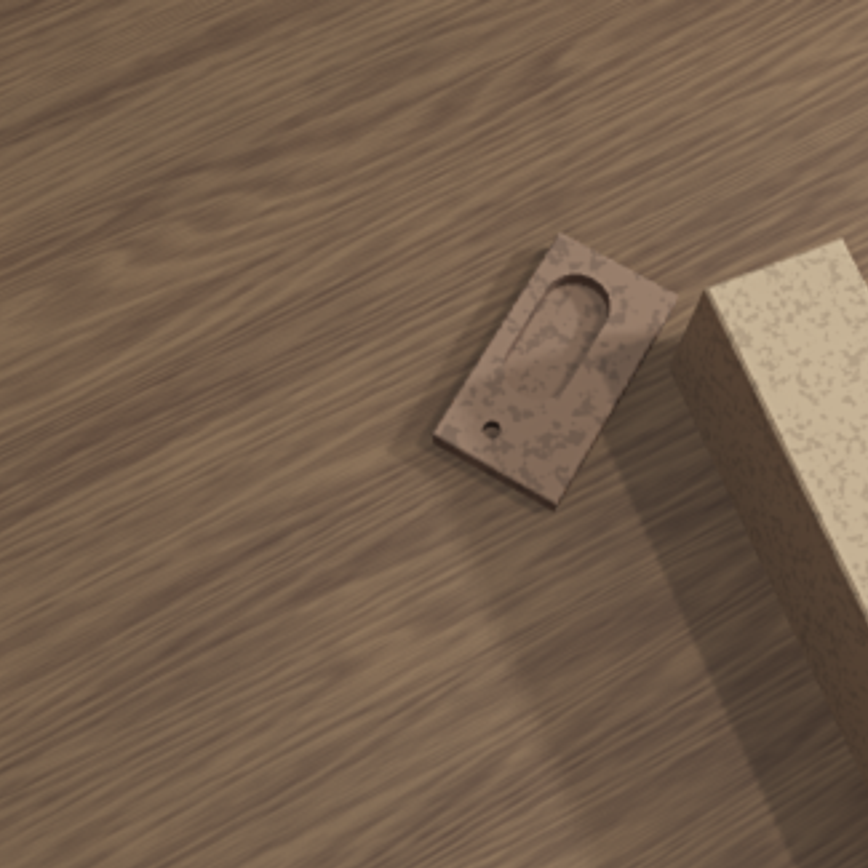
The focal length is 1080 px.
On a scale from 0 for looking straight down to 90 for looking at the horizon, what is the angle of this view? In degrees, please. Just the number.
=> 18
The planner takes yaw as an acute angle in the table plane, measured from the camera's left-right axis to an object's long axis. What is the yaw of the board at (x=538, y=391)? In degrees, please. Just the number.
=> 59
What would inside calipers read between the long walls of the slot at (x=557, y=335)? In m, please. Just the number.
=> 0.018
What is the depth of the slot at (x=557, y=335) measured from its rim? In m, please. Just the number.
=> 0.006
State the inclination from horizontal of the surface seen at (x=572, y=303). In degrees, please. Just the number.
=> 0
